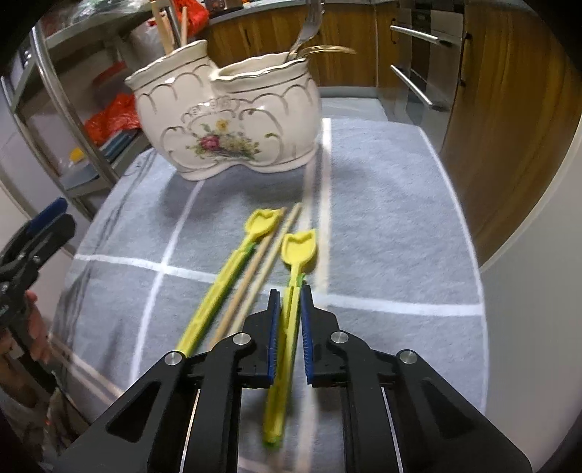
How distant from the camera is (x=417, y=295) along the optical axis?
0.119 m

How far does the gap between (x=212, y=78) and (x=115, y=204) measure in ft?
0.689

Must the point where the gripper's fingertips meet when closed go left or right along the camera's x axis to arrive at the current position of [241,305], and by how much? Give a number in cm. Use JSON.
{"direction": "left", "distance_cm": 3.3}

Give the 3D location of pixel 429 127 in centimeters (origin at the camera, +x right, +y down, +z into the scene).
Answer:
(45.9, -37.7, 57.3)

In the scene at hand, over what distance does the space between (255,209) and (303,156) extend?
0.214ft

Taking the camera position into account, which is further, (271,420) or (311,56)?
(311,56)

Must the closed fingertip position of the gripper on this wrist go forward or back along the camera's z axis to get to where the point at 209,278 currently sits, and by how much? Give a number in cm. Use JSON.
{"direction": "forward", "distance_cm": 2.1}

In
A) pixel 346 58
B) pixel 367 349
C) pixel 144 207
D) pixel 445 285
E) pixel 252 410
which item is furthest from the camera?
pixel 346 58

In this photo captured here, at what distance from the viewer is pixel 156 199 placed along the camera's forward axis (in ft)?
0.695

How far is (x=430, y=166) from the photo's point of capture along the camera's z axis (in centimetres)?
17.7

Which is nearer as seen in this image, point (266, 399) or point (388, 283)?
point (266, 399)

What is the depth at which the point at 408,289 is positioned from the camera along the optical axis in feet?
0.403

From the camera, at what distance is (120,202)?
0.744 ft

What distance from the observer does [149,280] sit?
15.6 cm

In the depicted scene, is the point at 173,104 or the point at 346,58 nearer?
the point at 173,104

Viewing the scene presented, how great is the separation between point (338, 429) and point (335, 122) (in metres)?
0.280

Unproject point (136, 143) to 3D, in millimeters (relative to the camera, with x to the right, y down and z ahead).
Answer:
(-426, -266, 463)

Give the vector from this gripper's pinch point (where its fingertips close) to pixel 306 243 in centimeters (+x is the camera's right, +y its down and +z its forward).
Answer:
(0.9, -3.5, 1.6)

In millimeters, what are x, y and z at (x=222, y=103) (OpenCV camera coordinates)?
(-53, -106, 143)

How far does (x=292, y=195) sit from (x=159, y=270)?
128 mm

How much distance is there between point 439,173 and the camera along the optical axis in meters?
0.171

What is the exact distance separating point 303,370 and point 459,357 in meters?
0.095

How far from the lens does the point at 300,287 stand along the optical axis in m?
0.128

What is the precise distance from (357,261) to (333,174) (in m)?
0.086

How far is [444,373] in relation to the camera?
9.0 cm

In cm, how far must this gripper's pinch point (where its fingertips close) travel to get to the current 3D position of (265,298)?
1.9

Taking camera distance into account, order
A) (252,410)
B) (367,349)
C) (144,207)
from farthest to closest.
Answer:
(144,207) > (252,410) > (367,349)
